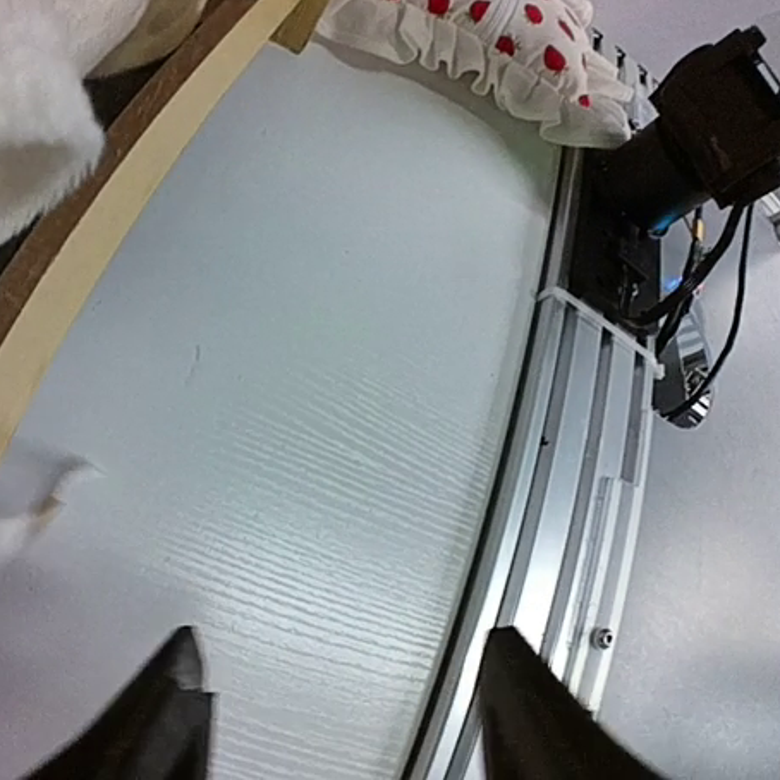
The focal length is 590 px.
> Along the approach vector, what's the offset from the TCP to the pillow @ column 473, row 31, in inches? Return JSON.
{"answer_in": 12.9}
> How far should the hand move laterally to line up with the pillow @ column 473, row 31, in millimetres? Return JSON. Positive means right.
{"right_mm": 77}
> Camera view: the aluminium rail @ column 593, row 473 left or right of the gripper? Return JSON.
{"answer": "right"}
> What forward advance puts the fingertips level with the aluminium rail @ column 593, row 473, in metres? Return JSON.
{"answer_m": 0.169}
